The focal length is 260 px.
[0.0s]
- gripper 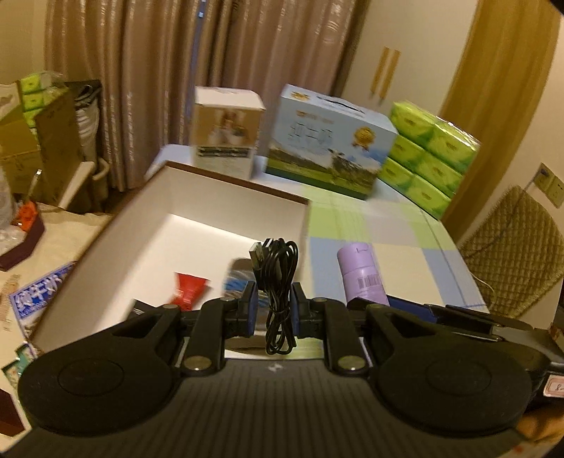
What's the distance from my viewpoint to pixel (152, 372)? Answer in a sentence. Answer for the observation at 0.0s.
The estimated depth of pixel (152, 372) from the camera is 5.2 centimetres.
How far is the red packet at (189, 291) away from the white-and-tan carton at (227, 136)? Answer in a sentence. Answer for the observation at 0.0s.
The straight-line distance between the red packet at (189, 291) and the white-and-tan carton at (227, 136) is 31.2 centimetres.
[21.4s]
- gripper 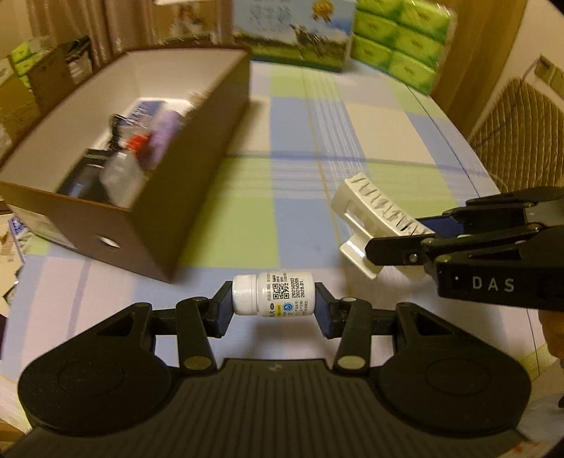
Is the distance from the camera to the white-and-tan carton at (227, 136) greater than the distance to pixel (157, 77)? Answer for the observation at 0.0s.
no
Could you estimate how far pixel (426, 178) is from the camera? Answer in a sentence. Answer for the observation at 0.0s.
Measured from the camera, pixel (426, 178) is 64.3 centimetres away.
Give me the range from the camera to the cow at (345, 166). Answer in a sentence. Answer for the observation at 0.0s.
In camera coordinates, the cow at (345, 166) has a depth of 59.6 centimetres.
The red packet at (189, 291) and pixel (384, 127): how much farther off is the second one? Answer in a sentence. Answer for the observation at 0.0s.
Along the optical axis, pixel (384, 127) is offset behind the red packet at (189, 291) by 18.3 centimetres.
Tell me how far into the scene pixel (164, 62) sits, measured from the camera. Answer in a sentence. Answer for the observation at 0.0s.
The distance from the camera to pixel (164, 62) is 110.9 centimetres.
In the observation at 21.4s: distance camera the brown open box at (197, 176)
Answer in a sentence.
The camera is separated from the brown open box at (197, 176) by 26.8 centimetres.
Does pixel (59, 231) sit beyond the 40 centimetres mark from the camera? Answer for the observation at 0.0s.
yes
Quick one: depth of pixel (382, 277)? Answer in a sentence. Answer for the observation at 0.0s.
The image puts pixel (382, 277) at a depth of 47.3 centimetres.
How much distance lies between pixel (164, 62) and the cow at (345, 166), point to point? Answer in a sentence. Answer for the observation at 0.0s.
The distance from pixel (164, 62) to the cow at (345, 166) is 116.5 centimetres.
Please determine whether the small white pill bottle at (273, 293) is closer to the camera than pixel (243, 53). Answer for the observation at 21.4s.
yes
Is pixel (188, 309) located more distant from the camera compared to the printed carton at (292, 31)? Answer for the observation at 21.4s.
no
